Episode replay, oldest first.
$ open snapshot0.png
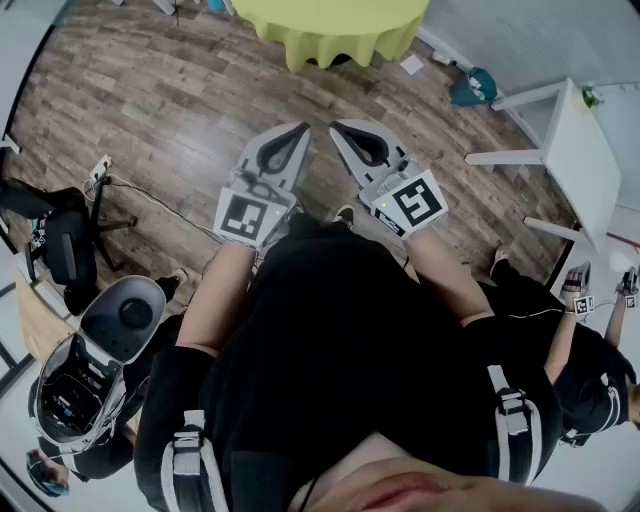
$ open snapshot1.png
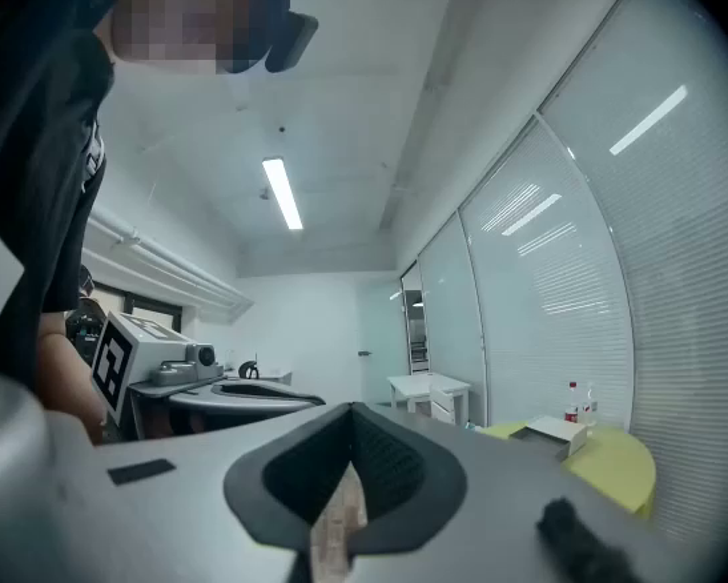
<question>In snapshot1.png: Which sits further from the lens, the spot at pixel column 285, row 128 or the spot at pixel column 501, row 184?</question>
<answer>the spot at pixel column 285, row 128</answer>
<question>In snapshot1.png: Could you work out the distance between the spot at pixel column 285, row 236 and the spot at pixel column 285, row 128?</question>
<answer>2.29 m</answer>
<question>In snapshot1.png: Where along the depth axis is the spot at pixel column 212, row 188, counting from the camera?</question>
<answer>2.34 m</answer>
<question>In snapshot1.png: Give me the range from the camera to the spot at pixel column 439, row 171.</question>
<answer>2.11 m</answer>
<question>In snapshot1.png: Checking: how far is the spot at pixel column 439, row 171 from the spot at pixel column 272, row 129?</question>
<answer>1.97 m</answer>
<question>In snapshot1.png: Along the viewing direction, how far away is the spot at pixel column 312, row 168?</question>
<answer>2.49 m</answer>
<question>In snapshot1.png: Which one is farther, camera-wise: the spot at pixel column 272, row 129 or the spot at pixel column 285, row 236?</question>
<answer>the spot at pixel column 285, row 236</answer>
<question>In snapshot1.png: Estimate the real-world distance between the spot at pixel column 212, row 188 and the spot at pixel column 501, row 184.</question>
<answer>3.49 m</answer>
